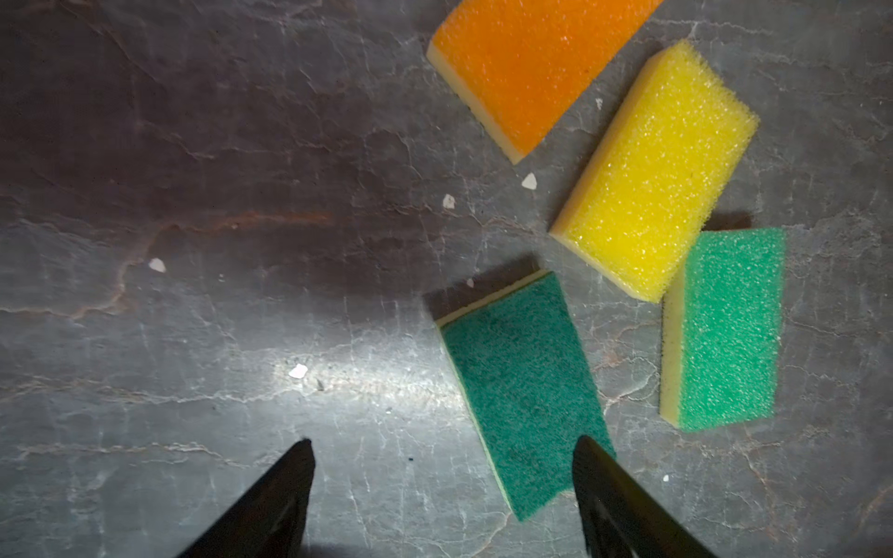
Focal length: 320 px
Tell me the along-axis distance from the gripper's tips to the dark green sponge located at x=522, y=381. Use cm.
6.3 cm
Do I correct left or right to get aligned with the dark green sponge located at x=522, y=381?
right
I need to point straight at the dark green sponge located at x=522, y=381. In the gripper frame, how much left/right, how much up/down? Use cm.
right 4.3 cm / down 3.3 cm
